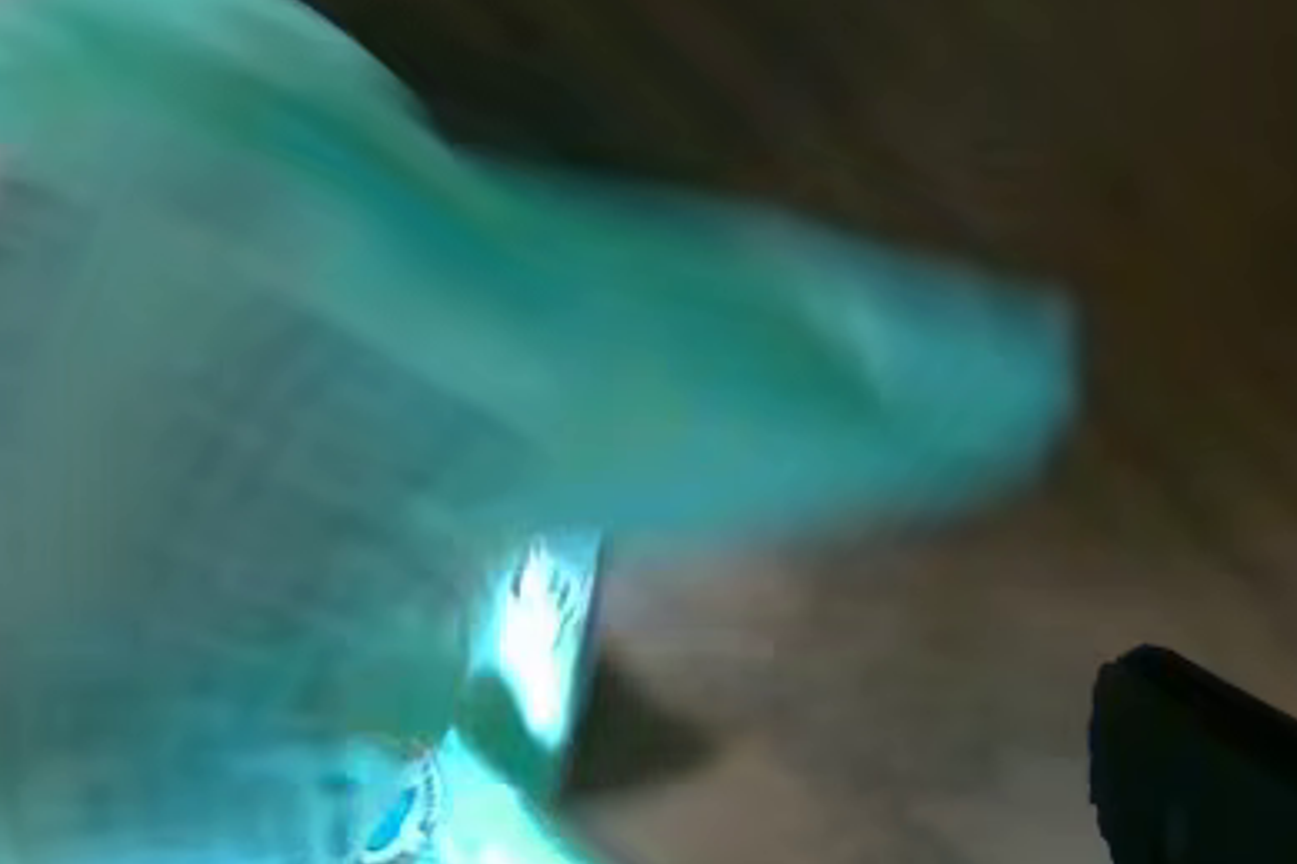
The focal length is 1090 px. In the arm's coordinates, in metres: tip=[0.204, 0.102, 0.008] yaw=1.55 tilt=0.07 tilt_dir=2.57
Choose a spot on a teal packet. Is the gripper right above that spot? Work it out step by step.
Teal packet: at (355, 365)
Spot straight below the gripper: (552, 565)
Gap right in the image: about -0.019 m
Gap up in the image: about 0.025 m
Image right, in the arm's axes = (cos(yaw), sin(yaw)) = (cos(1.55), sin(1.55)) = (0.021, 1.000)
Image up, in the arm's axes = (-sin(yaw), cos(yaw)) = (-1.000, 0.021)
Move = gap right * image right + gap up * image up = -0.019 * (0.021, 1.000) + 0.025 * (-1.000, 0.021) = (-0.025, -0.018) m
Goal = tip + move = (0.204, 0.102) + (-0.025, -0.018) = (0.179, 0.084) m
Distance to move = sqrt((-0.025)^2 + (-0.018)^2) = 0.031 m
Lined up (within 0.02 m)? 0.031 >= 0.02, so no
